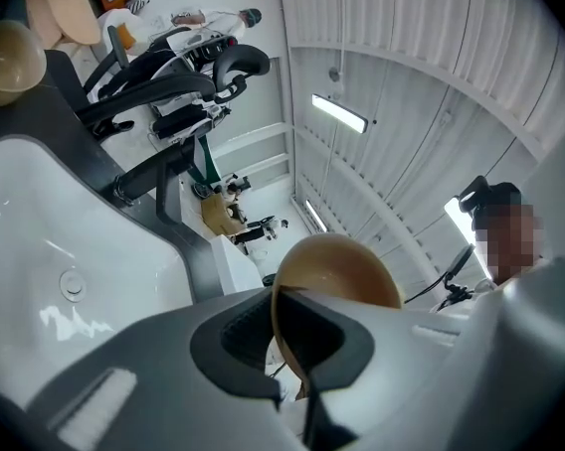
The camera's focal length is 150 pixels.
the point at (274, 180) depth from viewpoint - 4.8 metres
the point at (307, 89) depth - 2.4 metres
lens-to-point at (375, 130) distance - 1.7 metres
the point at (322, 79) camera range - 1.9 metres
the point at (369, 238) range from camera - 2.9 metres
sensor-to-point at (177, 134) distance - 2.1 metres
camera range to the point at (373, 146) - 1.9 metres
